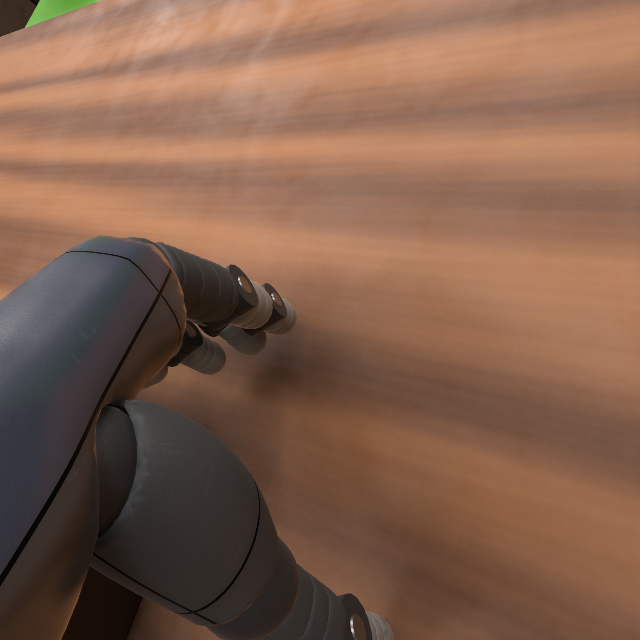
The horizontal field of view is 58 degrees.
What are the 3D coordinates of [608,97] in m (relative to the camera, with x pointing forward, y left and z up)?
(0.203, -0.101, 0.078)

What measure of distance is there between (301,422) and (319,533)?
0.134 feet

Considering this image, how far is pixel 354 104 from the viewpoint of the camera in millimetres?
273

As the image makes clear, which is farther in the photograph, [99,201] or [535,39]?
[99,201]

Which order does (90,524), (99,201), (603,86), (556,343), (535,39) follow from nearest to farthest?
(90,524)
(556,343)
(603,86)
(535,39)
(99,201)

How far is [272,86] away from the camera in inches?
12.37

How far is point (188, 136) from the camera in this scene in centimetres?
34.0

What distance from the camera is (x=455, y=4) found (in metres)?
0.262

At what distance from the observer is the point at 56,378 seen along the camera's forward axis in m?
0.088

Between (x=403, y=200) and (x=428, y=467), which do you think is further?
(x=403, y=200)

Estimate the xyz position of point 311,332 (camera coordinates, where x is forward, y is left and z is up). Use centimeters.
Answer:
(23.4, 0.3, -0.5)

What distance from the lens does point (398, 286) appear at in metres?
0.219

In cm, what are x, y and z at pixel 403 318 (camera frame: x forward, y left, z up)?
(21.3, -3.1, 0.1)

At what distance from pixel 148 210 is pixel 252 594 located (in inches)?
10.44

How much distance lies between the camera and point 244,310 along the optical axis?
181 millimetres

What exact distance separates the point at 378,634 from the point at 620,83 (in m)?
0.195

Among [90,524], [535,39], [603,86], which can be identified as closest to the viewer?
[90,524]

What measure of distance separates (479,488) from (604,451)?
3.7cm

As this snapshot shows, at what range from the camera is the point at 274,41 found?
1.083ft

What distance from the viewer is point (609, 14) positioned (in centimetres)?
21.6

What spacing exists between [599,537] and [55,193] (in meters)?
0.390

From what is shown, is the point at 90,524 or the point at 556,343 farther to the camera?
the point at 556,343

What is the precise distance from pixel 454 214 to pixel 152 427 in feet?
0.512
